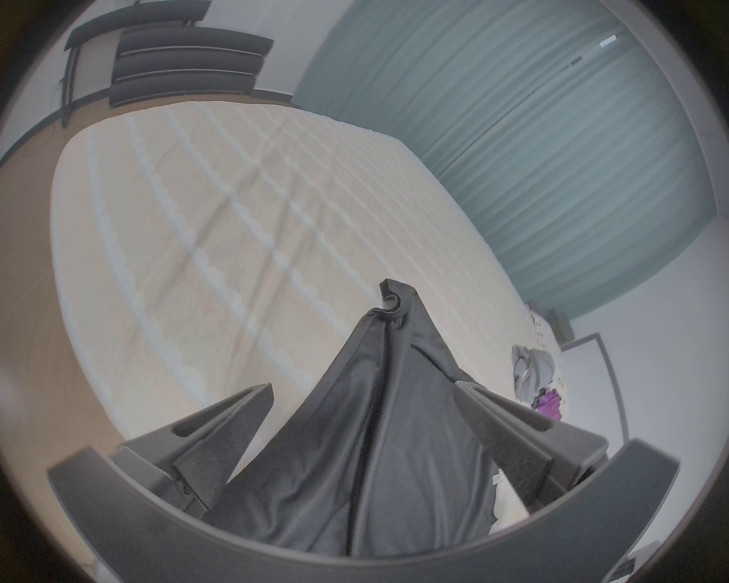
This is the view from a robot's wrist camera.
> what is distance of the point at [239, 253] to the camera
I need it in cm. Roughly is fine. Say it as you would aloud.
Nineteen centimetres
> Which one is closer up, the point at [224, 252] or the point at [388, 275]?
The point at [224, 252]
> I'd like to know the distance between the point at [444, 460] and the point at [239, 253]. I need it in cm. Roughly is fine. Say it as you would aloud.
Thirty-nine centimetres
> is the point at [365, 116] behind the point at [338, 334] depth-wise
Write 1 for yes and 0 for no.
1
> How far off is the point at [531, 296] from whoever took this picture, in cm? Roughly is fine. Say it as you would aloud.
One hundred forty-one centimetres
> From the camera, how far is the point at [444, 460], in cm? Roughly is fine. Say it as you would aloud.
Twenty-two centimetres
